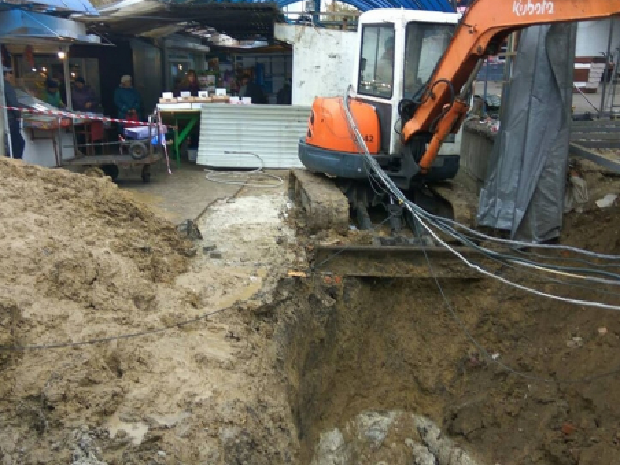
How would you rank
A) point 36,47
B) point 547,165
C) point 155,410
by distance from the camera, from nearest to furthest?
point 155,410, point 547,165, point 36,47

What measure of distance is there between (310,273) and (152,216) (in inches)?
77.3

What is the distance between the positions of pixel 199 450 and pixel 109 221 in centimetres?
334

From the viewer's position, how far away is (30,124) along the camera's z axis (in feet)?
32.0

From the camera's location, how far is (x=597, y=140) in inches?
273

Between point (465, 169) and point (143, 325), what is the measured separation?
636 cm

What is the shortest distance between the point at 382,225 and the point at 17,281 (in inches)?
179

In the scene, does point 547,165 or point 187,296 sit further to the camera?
point 547,165

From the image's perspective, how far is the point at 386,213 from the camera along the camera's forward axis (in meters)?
8.14

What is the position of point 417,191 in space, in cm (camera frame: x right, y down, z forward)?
(141, -54, 773)

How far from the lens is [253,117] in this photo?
445 inches

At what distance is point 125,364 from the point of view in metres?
3.87

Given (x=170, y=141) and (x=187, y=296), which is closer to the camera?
(x=187, y=296)

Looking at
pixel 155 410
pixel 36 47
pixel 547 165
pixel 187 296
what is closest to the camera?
pixel 155 410

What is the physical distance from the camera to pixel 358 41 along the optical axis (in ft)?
24.6

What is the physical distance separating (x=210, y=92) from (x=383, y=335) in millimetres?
9186

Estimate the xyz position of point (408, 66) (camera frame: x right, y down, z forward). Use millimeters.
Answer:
(1160, -1971, 6961)

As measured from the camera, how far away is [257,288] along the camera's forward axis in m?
5.44

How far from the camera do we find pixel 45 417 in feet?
10.9

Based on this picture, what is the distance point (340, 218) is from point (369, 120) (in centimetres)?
136

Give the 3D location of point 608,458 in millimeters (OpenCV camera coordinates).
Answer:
(2420, 1839, 4895)

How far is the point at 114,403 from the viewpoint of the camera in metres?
3.48
